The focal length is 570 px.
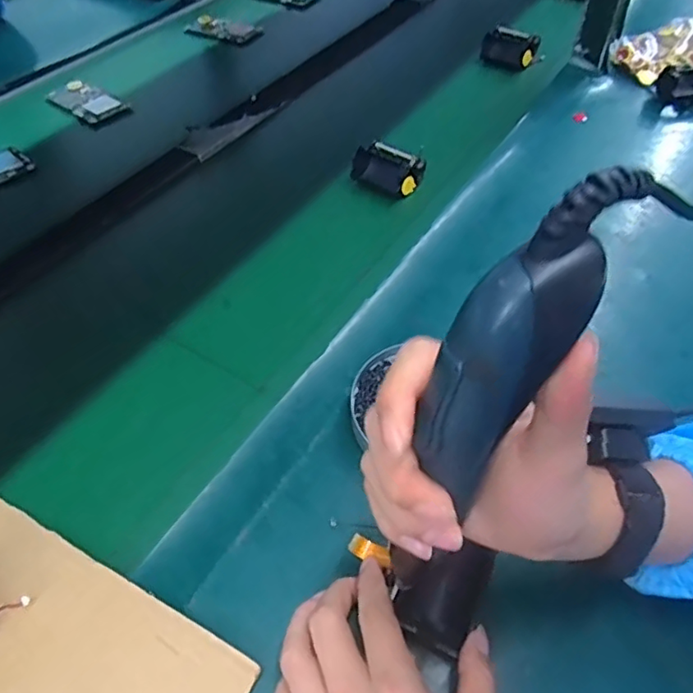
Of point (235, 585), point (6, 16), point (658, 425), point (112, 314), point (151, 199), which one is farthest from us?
point (6, 16)

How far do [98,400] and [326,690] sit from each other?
28.5cm

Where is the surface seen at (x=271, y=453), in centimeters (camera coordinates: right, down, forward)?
(-5.6, 7.9, 41.9)

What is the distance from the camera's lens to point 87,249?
574mm

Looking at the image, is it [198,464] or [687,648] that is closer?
[687,648]

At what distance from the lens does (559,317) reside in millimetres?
188

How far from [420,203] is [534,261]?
0.46m

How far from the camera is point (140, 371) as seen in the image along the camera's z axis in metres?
0.47

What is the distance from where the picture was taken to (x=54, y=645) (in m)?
0.33

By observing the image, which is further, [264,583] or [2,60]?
[2,60]

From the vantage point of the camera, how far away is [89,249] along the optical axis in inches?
22.57

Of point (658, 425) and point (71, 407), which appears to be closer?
point (658, 425)

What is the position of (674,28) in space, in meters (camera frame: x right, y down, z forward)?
(0.468, -0.454, 0.828)

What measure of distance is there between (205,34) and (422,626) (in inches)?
36.73

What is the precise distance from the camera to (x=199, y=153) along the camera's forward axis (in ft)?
2.27

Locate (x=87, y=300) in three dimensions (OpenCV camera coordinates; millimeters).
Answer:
(-238, -42, 520)

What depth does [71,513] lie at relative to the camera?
0.39 metres

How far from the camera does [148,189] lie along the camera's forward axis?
25.77 inches

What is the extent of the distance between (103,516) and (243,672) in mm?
148

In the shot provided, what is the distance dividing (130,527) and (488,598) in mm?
240

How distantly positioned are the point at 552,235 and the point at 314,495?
268 mm

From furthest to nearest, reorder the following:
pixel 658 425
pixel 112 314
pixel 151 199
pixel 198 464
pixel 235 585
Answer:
1. pixel 151 199
2. pixel 112 314
3. pixel 198 464
4. pixel 235 585
5. pixel 658 425

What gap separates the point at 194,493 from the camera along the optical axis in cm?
40.5
